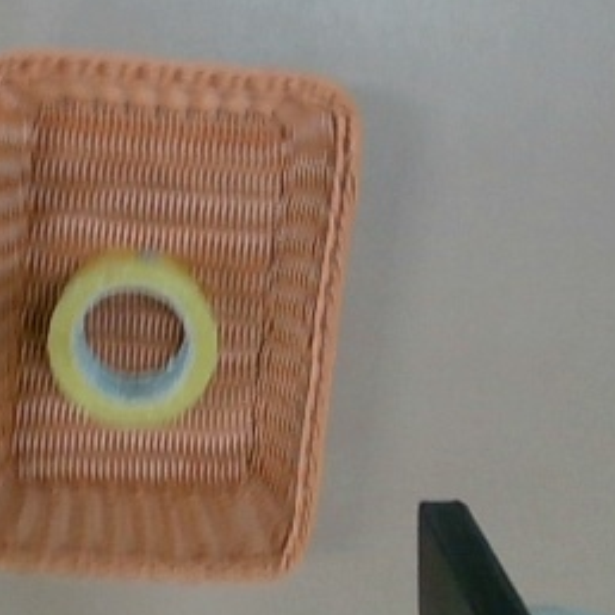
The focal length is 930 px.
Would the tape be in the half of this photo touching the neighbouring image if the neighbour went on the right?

no

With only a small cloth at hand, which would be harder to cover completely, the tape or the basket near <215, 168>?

the basket

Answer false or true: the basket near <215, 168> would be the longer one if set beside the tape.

true

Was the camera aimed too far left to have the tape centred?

no

